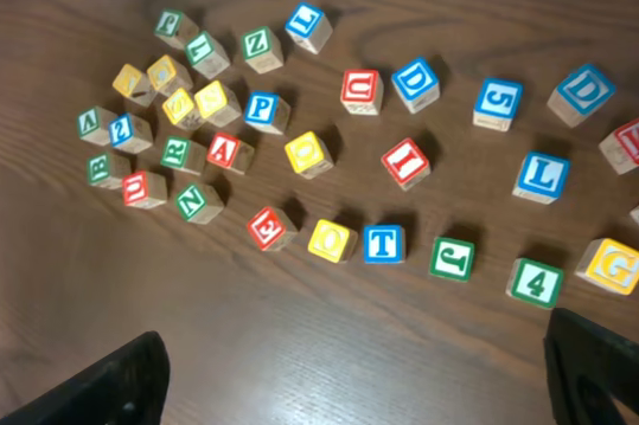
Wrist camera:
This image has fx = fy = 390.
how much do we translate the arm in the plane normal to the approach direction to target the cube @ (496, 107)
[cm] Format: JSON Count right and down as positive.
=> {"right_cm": 11.9, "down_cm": -2.0}
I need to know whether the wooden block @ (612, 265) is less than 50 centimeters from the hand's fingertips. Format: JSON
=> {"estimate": true}
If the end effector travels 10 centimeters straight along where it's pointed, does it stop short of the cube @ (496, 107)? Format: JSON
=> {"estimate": true}
